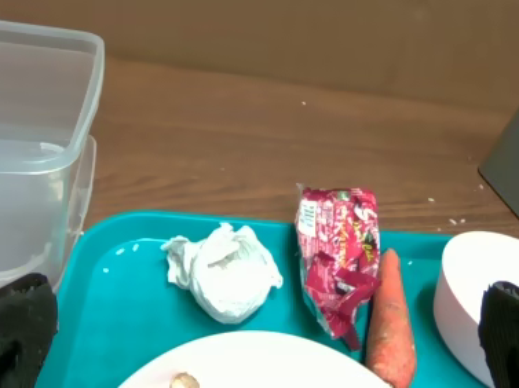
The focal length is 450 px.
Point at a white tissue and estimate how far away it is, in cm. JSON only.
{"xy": [220, 266], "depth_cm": 28.2}
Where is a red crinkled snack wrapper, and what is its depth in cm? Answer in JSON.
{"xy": [337, 218], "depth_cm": 34.6}
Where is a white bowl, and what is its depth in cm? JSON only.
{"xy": [486, 257], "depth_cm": 33.8}
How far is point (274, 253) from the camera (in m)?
0.341
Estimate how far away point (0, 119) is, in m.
0.376
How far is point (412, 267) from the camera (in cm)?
36.2
